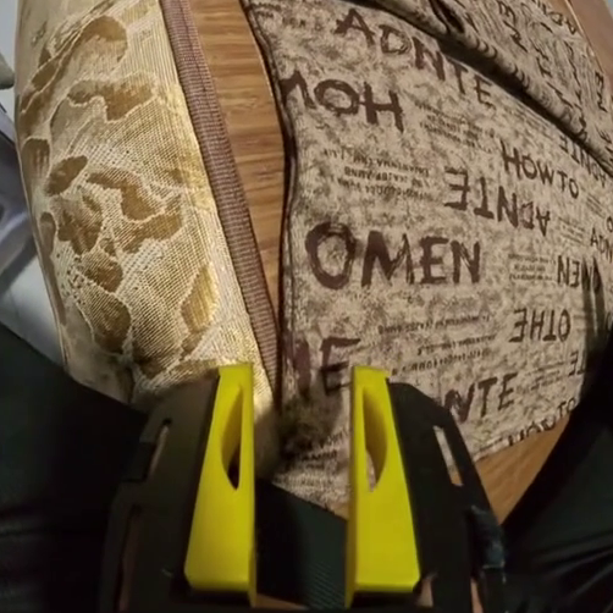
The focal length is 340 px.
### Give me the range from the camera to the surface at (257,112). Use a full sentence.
The camera is separated from the surface at (257,112) by 22.2 centimetres.

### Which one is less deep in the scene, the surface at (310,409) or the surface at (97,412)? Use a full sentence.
Of the surface at (310,409) and the surface at (97,412), the lower depth value goes to the surface at (97,412).

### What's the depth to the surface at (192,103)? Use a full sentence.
The camera sees the surface at (192,103) at a depth of 20.4 centimetres.

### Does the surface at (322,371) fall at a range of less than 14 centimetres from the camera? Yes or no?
no

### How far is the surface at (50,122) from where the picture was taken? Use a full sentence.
The camera sees the surface at (50,122) at a depth of 20.0 centimetres.

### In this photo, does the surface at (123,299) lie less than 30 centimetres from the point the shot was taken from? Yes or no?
yes

